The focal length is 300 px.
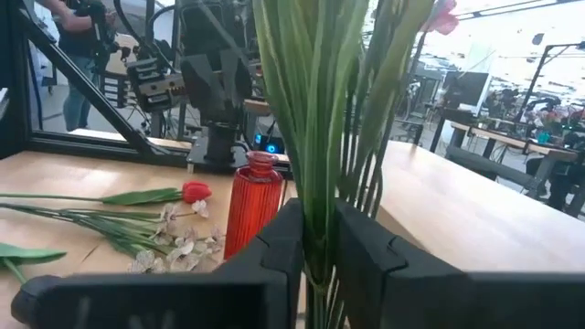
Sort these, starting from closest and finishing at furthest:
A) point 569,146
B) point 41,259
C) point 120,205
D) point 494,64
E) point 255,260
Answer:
point 255,260
point 41,259
point 120,205
point 569,146
point 494,64

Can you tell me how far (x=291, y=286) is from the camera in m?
0.06

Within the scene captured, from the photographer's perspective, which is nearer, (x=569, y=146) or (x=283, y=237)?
(x=283, y=237)

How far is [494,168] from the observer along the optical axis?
10.006 feet

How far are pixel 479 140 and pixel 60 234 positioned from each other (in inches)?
153.79

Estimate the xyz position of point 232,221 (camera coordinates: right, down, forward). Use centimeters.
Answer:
(-6.3, 6.4, 32.2)

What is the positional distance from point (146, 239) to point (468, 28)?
455.7 centimetres

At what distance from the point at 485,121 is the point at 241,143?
12.360ft

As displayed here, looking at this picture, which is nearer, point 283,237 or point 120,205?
point 283,237

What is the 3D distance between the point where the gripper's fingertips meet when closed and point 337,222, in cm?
1.7

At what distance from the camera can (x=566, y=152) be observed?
270.9cm

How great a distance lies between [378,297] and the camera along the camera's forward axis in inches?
2.49

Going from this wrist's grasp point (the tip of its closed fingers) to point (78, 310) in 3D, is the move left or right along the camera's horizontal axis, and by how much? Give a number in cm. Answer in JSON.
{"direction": "left", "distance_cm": 3.5}

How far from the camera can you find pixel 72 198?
0.40 meters

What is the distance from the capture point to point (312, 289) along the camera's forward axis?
104 millimetres

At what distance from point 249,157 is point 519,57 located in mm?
4252

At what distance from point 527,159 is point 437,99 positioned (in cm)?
124.5

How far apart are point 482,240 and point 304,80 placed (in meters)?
0.15

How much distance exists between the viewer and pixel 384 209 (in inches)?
7.62

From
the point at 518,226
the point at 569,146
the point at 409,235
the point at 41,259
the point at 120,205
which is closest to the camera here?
the point at 409,235

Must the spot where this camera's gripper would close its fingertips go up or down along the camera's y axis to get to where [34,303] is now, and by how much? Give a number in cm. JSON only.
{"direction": "down", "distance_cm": 8.3}

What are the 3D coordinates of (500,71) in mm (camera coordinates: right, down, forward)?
(2479, -1074, 3456)

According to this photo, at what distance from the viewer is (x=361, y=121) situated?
96mm

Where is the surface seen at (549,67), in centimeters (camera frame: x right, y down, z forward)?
(284.5, -104.8, 321.2)

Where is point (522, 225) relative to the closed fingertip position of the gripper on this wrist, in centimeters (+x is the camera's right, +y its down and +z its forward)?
(15.4, 2.6, 9.9)

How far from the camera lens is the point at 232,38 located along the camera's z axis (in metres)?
0.34
